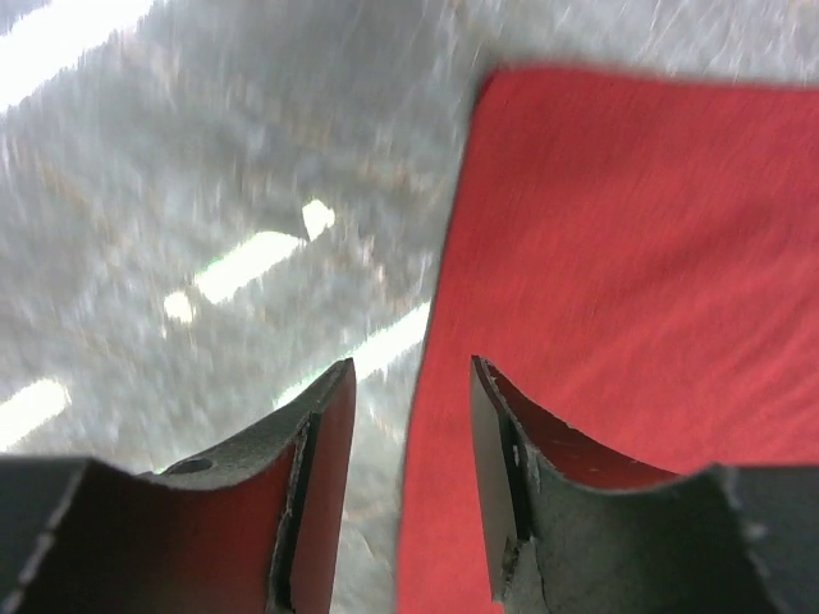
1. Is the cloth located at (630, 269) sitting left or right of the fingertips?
right
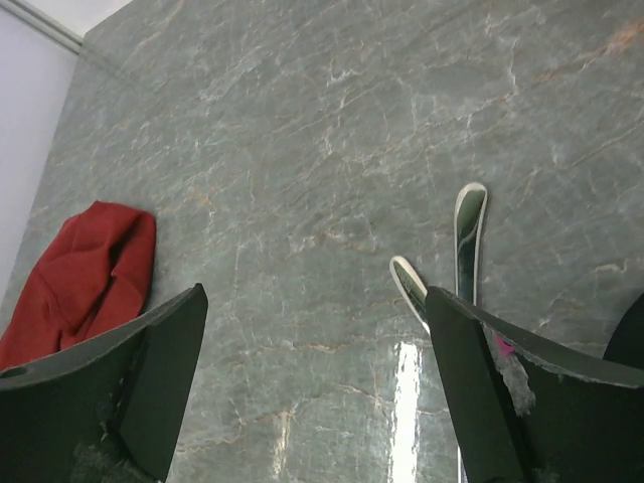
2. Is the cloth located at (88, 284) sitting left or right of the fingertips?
left
